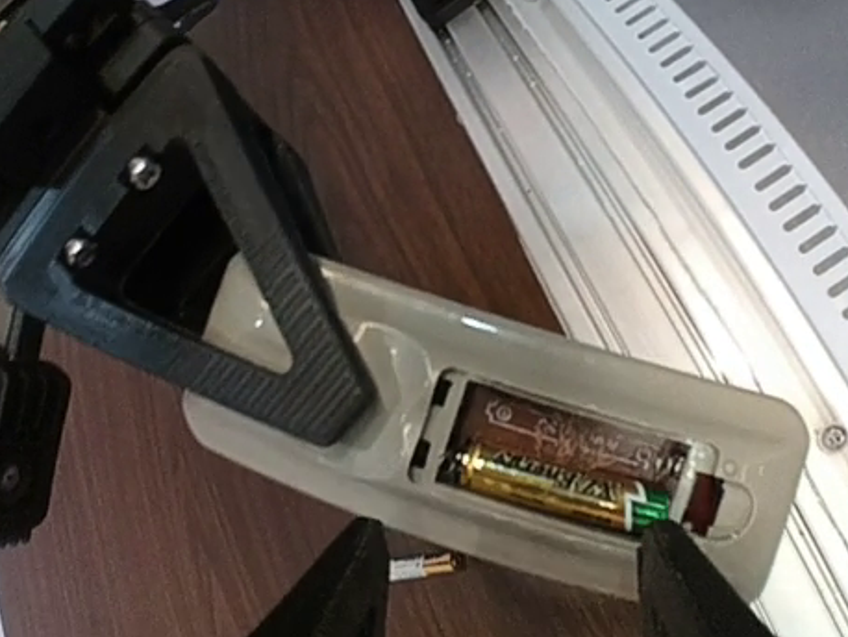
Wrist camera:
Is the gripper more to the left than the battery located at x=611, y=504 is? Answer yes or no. Yes.
